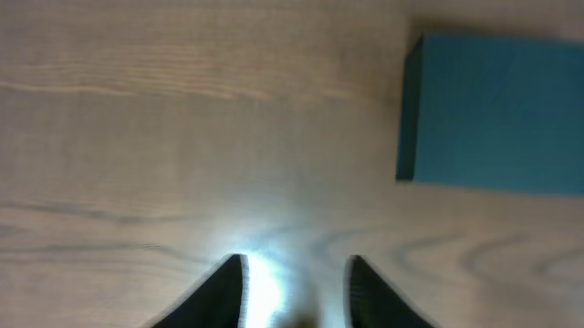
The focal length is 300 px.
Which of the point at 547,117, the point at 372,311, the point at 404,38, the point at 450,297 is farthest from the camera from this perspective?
the point at 404,38

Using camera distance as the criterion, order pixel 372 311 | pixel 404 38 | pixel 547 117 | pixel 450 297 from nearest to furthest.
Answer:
pixel 372 311, pixel 547 117, pixel 450 297, pixel 404 38

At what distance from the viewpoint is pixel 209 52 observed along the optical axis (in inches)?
18.20

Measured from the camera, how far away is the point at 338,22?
1.477 feet

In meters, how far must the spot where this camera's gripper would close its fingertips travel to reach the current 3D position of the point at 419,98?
0.319

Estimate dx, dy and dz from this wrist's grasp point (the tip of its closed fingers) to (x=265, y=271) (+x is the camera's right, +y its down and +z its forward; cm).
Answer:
(-3.9, 12.2, 33.8)

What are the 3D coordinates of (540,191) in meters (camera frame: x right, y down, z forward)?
(0.285, 0.032, 0.339)

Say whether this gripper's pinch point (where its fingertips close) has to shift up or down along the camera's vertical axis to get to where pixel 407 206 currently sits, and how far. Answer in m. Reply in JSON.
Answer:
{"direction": "down", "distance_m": 0.027}

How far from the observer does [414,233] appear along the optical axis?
0.421m

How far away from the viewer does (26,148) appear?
47.5 centimetres

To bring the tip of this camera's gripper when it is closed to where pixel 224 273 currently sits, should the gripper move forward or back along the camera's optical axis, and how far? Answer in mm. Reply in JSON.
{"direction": "back", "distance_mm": 18}

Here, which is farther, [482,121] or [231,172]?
[231,172]

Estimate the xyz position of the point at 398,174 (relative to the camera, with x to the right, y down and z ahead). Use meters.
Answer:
(0.147, 0.014, 0.417)

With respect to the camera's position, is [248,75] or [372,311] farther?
[248,75]

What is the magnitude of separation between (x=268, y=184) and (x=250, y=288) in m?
0.154

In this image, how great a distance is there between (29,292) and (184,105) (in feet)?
1.247

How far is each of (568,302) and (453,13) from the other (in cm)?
43.7

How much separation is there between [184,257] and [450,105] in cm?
41.8

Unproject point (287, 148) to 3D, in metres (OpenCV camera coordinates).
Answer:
(-0.008, -0.023, 0.443)

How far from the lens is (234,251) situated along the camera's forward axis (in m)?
0.438

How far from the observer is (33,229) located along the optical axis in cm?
46.5

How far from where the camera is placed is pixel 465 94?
34.9cm

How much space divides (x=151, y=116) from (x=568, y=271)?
0.642m

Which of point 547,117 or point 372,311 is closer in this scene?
point 372,311

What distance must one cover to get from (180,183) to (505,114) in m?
0.443

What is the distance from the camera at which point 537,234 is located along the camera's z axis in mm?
409

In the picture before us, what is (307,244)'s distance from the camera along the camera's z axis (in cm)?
43.1
